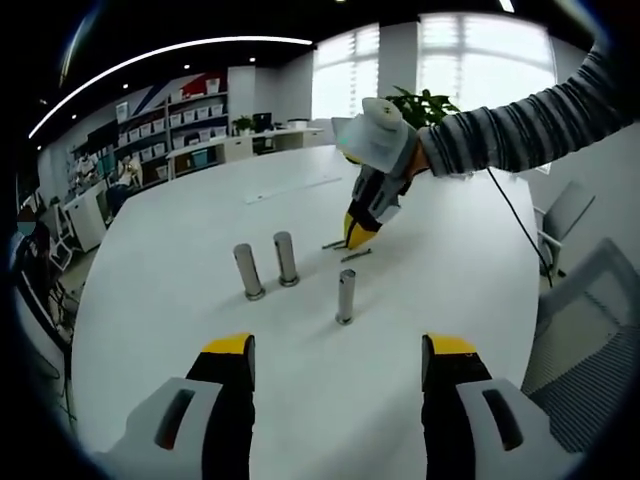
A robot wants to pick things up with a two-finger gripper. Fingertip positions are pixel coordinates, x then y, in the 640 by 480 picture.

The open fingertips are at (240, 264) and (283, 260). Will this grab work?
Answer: No

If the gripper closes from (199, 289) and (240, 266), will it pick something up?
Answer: No

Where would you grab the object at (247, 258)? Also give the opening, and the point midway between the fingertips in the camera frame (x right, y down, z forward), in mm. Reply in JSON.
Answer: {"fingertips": [[230, 276], [265, 265]], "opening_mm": 41, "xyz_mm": [-93, 28, 217]}

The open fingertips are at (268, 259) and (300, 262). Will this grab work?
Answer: Yes

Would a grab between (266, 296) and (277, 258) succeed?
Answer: No

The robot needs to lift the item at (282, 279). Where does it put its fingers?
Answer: [[267, 261], [302, 256]]

